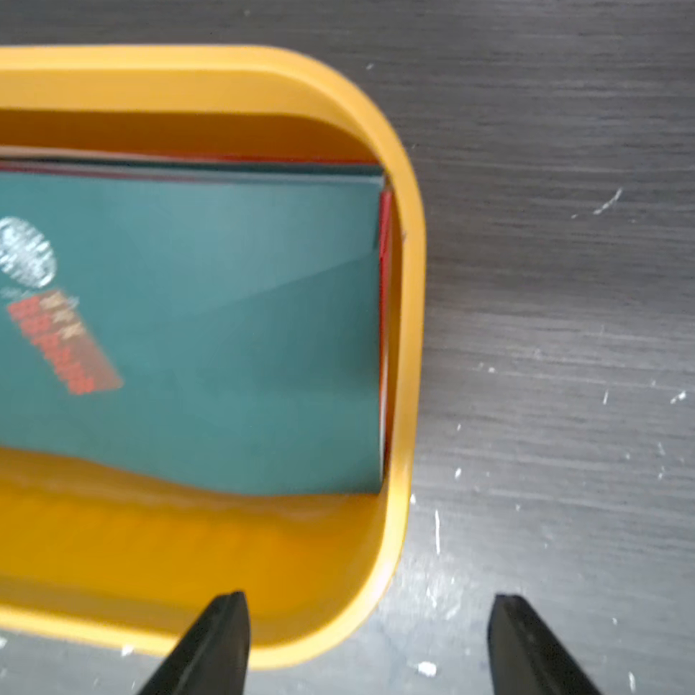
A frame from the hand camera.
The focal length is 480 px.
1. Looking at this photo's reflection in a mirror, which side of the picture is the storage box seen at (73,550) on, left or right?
Right
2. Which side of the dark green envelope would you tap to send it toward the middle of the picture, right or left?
Left
